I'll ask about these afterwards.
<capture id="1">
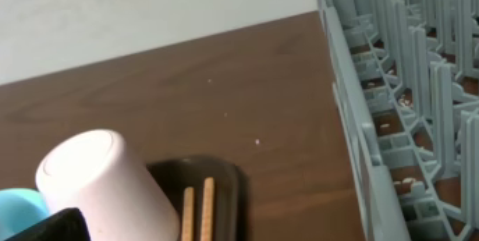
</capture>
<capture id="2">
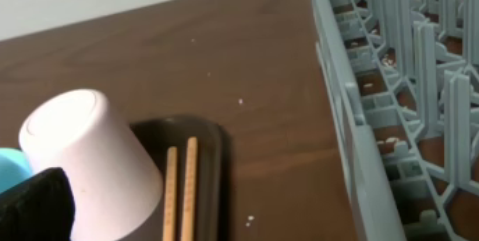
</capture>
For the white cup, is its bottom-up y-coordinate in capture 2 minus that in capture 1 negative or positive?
Positive
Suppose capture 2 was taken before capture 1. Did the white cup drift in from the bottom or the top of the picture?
The top
